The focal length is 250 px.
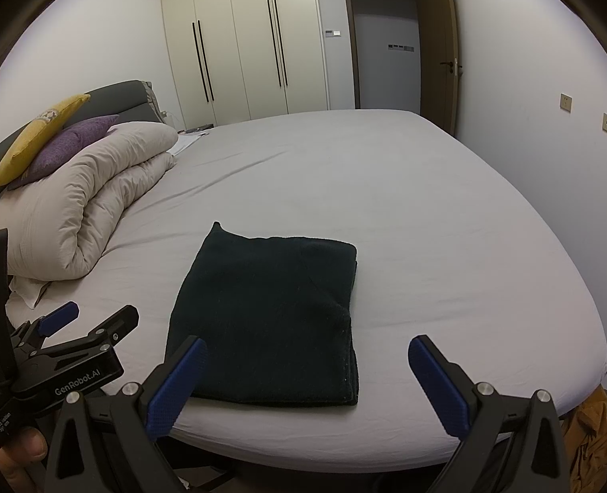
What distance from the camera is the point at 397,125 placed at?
109.2 cm

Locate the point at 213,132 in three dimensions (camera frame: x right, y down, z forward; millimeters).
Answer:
(-664, -856, 1576)

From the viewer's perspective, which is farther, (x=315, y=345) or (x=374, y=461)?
(x=315, y=345)

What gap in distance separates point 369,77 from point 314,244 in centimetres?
320.4

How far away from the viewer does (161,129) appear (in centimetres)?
95.1

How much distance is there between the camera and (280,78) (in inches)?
85.28

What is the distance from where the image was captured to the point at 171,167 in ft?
3.470

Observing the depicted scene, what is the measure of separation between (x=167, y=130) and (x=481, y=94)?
2405mm

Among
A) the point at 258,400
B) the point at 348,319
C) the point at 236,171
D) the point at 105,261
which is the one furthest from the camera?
the point at 236,171

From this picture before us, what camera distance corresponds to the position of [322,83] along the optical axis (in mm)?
2250

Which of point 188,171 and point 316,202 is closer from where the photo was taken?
point 316,202

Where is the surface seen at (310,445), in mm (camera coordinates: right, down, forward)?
(7, 194, 179)

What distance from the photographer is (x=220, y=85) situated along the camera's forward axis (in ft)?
7.051

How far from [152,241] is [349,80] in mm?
2786

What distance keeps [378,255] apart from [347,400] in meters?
0.244

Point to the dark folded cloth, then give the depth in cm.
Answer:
[267,320], 28.9 cm

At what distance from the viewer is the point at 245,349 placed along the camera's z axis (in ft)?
0.856

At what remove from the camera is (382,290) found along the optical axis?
1.080ft
